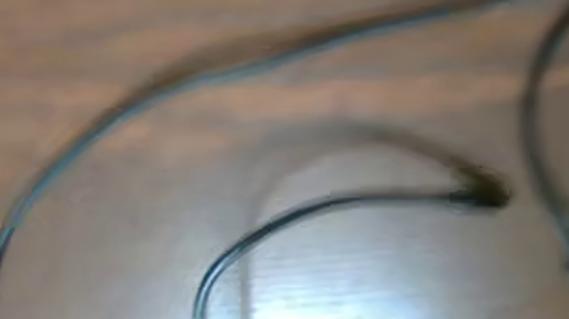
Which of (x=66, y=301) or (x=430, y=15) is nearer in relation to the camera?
(x=430, y=15)

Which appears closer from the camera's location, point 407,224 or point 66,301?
point 407,224

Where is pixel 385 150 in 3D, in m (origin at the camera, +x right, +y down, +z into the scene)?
(0.042, -0.004, 0.247)

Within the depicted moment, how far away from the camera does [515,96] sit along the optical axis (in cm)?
23.4

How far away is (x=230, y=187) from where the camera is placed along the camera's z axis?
261mm

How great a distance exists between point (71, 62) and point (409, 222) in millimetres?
158

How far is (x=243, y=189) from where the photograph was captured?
260 millimetres

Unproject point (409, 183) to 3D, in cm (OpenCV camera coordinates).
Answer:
(5.2, 1.0, 24.6)

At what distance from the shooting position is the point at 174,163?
264mm

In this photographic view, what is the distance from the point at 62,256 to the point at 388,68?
168 mm

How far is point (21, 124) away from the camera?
0.902ft

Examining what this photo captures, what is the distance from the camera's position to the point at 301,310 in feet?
0.857

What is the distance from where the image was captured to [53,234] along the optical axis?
0.279 meters

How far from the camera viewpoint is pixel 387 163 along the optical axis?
247 millimetres

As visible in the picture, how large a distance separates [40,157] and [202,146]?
0.075m

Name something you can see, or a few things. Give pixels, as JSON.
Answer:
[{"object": "black cables", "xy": [200, 314]}]

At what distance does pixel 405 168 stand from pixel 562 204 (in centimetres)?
6.4

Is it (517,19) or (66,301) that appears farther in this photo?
(66,301)
